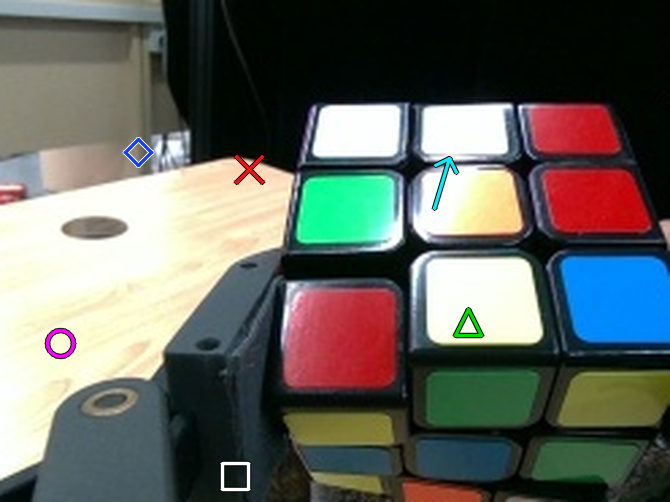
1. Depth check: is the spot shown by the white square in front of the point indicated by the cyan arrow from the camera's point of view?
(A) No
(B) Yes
B
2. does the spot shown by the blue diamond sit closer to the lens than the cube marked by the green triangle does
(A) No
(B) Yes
A
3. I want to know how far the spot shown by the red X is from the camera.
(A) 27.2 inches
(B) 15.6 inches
A
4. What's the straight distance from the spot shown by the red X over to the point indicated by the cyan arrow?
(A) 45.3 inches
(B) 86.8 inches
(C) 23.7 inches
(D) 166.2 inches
C
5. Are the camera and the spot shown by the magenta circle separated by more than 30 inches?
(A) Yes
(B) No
B
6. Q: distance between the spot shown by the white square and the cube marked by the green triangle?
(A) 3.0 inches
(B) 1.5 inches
B
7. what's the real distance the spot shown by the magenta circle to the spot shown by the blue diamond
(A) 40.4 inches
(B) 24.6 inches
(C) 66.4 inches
C
